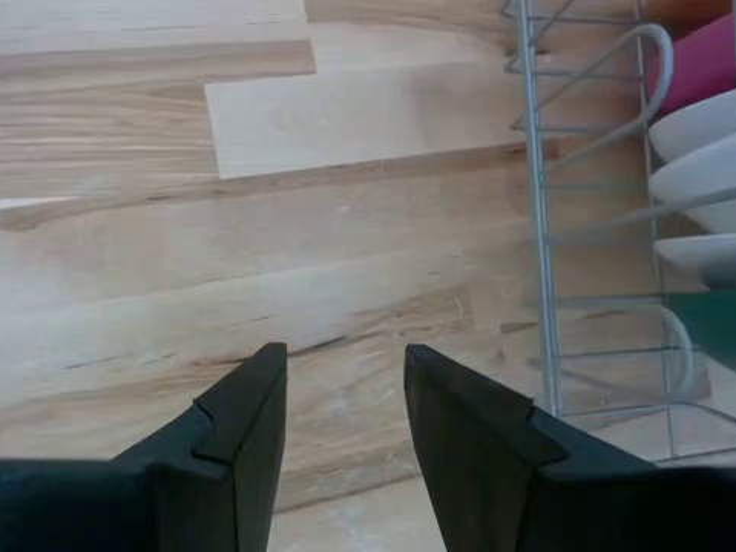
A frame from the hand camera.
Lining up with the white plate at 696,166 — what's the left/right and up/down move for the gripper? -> 15.0 centimeters to the right, then 3.1 centimeters up
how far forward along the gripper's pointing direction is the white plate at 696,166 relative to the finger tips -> ~10.5 centimeters
